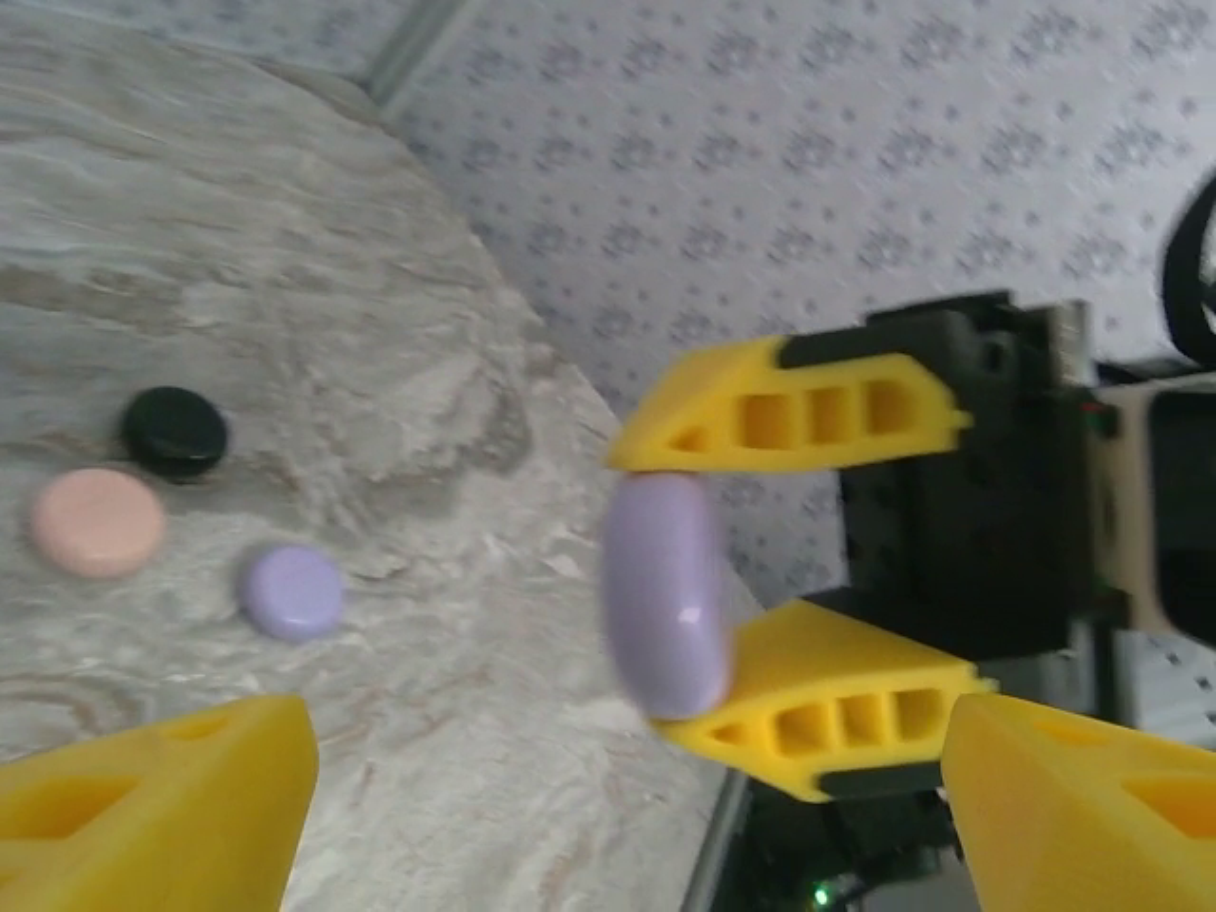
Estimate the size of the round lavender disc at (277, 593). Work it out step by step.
Actual span: about 4.7 cm
Edges: (242, 593), (342, 593)
Span in the image = 342 - 242 = 100 px
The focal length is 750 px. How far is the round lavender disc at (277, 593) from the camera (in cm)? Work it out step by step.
Depth = focal length * actual span / span in the image = 750 * 4.7 / 100 = 35.2 cm
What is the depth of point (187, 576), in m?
0.346
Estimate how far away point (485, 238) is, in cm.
83.4
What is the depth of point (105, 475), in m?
0.325
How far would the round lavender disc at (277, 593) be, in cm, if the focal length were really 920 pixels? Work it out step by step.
Depth = focal length * actual span / span in the image = 920 * 4.7 / 100 = 43.2 cm
